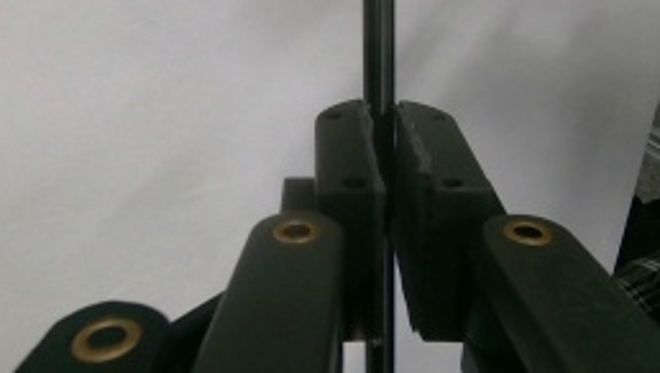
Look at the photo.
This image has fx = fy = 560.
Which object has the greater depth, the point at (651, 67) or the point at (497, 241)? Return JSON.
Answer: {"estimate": "point at (651, 67)"}
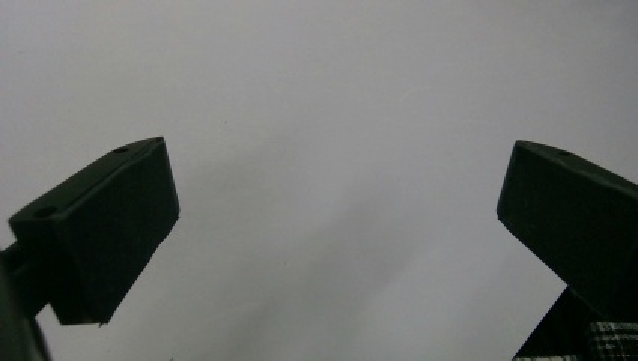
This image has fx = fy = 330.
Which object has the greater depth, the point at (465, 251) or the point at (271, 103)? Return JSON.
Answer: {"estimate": "point at (271, 103)"}
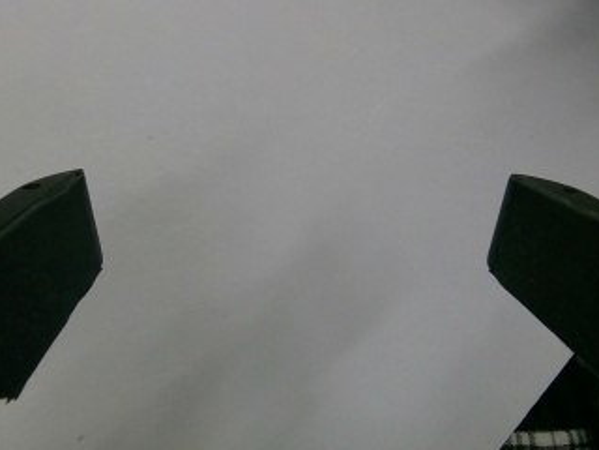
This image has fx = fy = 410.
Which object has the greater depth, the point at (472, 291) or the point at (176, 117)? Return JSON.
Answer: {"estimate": "point at (176, 117)"}
